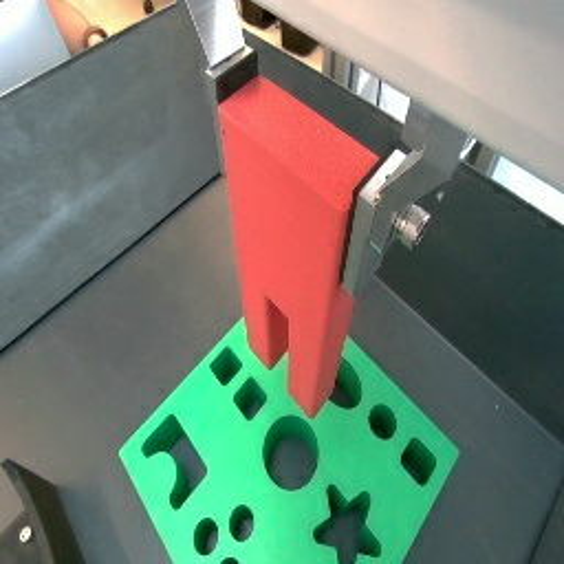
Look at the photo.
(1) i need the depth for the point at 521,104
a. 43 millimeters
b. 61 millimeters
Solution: b. 61 millimeters
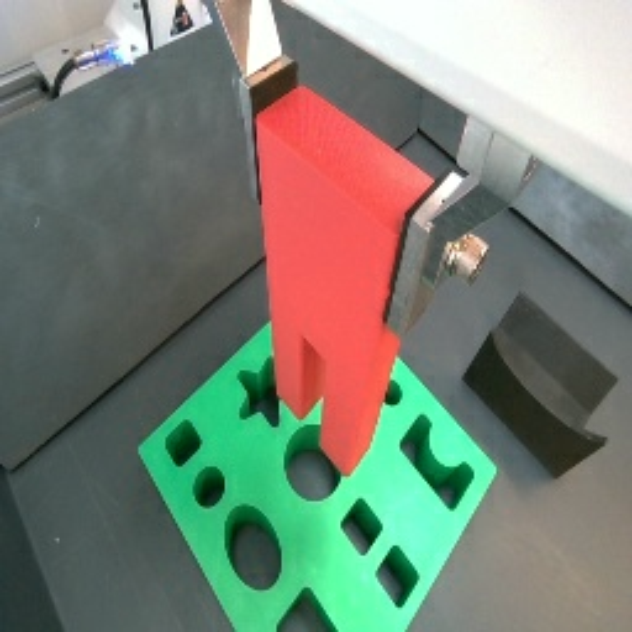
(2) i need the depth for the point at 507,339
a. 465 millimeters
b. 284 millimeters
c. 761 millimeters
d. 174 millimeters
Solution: a. 465 millimeters
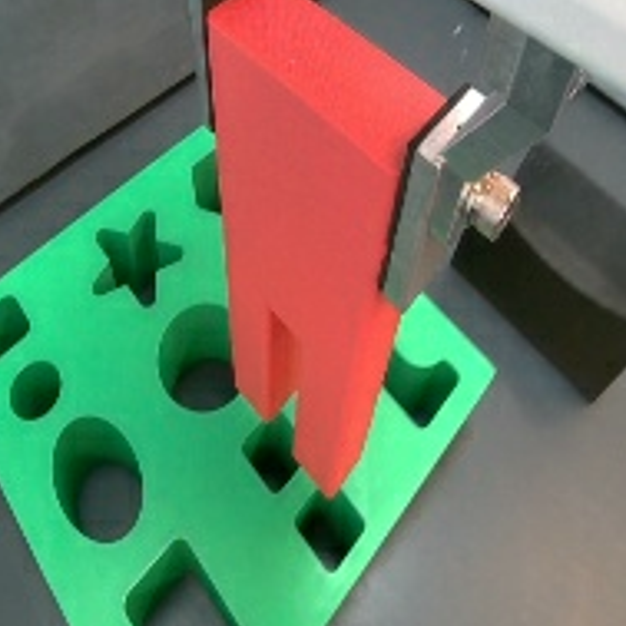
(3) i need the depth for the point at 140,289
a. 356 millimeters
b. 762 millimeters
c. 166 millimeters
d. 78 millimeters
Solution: a. 356 millimeters
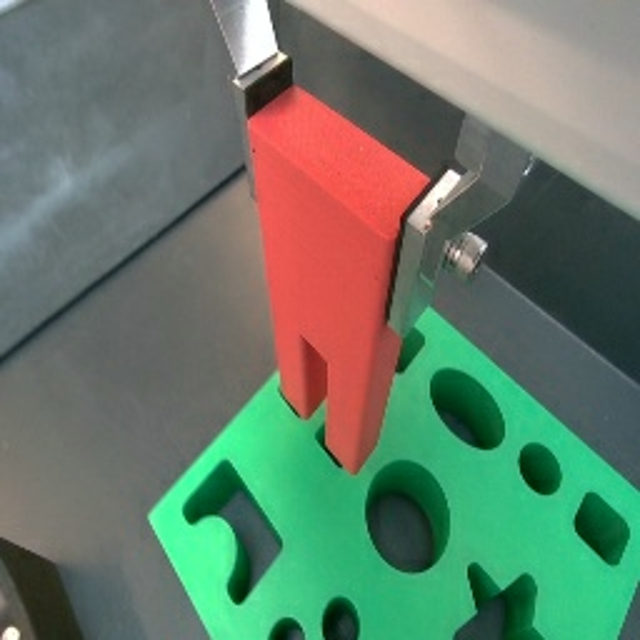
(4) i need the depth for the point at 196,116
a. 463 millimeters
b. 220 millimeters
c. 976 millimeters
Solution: a. 463 millimeters
